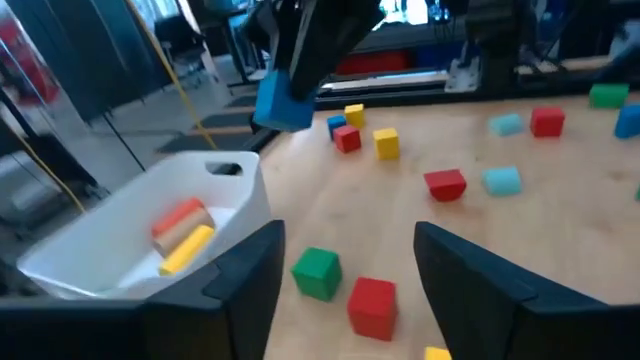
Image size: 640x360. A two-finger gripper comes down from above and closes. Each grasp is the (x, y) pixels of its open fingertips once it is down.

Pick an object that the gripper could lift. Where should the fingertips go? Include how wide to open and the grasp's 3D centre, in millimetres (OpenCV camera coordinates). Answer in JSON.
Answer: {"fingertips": [[343, 308], [412, 323]], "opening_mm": 52, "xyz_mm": [40, 99, 241]}

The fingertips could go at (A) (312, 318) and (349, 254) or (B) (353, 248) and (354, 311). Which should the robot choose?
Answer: A

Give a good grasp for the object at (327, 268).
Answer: [[303, 311], [345, 257]]

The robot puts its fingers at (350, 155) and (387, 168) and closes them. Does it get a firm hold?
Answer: No

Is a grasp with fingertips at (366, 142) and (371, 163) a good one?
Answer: No

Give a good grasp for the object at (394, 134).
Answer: [[369, 151], [406, 146]]

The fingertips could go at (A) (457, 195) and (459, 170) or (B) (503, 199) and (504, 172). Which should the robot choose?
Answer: B

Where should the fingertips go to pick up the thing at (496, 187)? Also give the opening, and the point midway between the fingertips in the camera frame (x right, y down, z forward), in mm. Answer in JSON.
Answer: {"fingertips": [[470, 181], [532, 185]], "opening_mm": 59, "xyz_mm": [188, 1, 341]}

